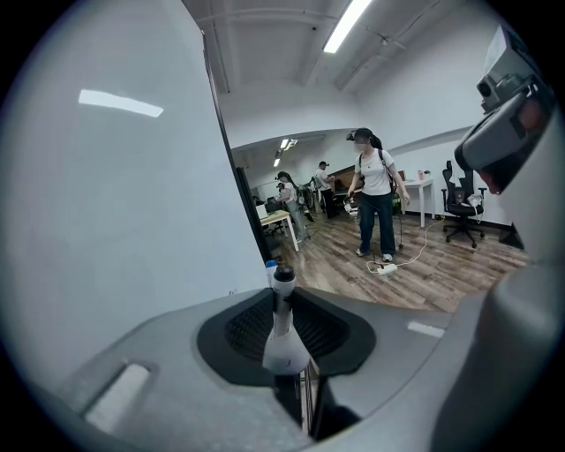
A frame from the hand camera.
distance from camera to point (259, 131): 2.09 metres
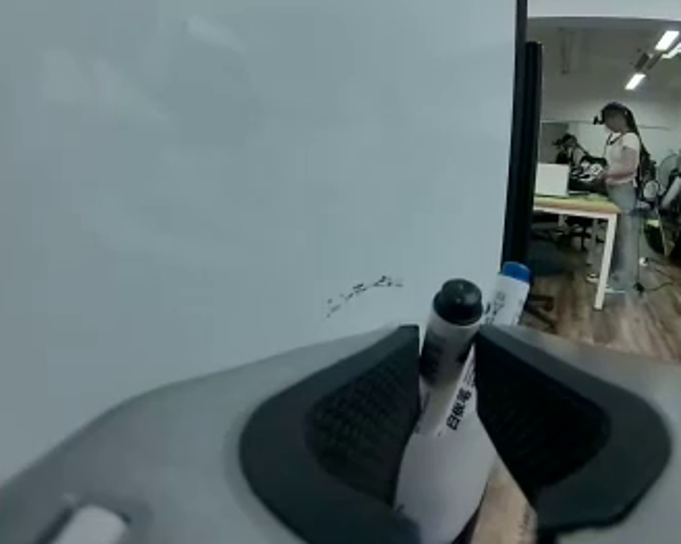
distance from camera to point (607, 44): 2.21 metres
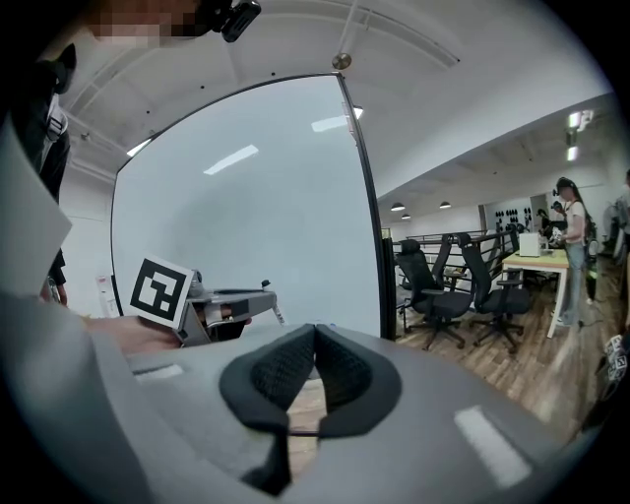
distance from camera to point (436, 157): 1.66 metres
